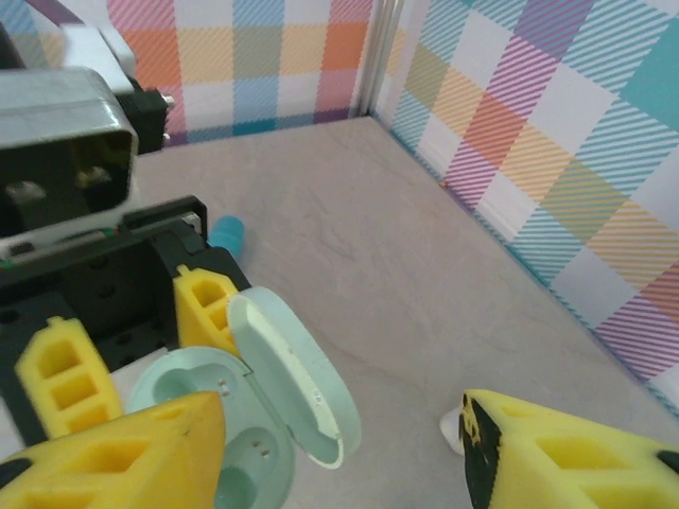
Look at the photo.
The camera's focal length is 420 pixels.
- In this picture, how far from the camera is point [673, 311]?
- ~50.4 centimeters
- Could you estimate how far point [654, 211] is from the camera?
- ~49.3 centimeters
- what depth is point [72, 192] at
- ~11.8 centimeters
